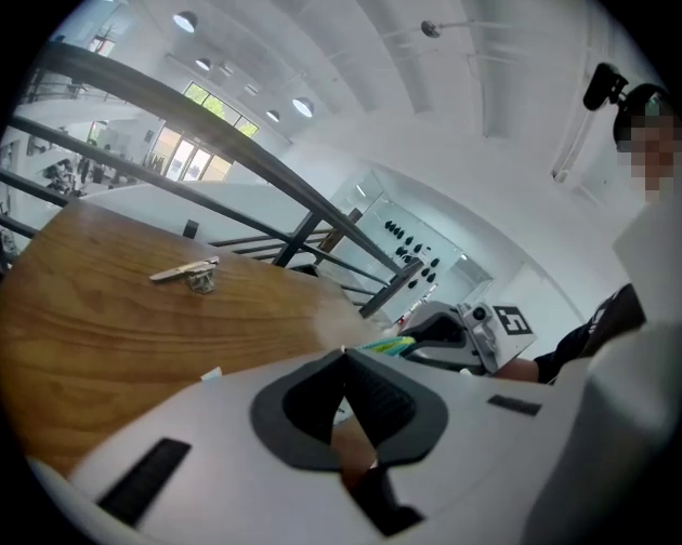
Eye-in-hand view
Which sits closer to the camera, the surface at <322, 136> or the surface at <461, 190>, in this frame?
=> The surface at <461, 190>
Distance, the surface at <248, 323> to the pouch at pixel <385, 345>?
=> Around 0.29 metres
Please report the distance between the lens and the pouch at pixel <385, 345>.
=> Around 0.14 metres
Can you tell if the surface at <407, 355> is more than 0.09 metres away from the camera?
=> Yes
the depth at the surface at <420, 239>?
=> Around 3.83 metres
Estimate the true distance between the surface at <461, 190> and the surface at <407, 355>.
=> Around 2.47 metres
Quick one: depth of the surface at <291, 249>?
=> Around 0.74 metres
